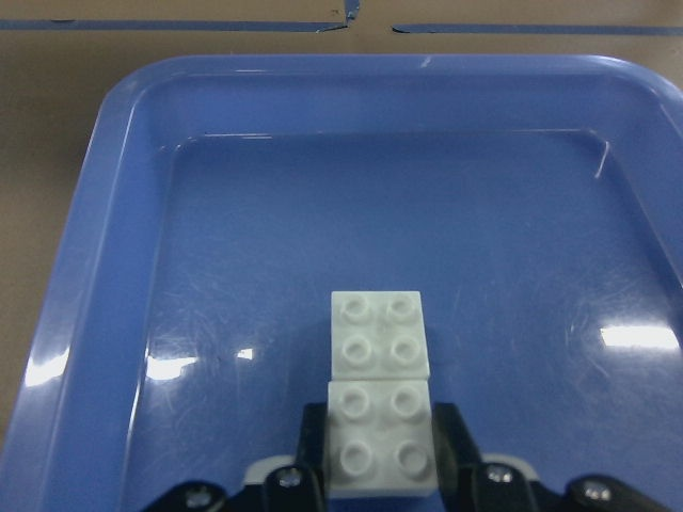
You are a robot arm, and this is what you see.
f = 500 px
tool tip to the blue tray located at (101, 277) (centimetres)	11
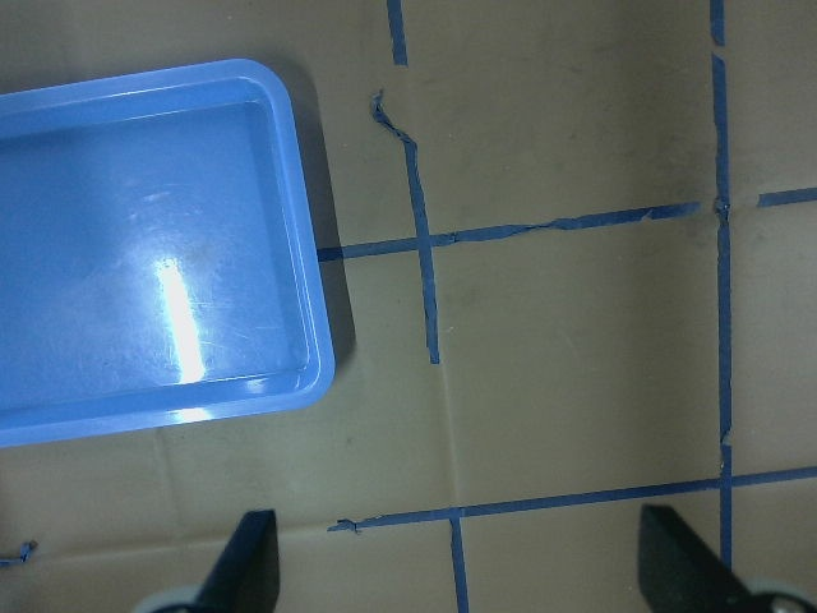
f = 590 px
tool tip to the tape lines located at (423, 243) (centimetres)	33
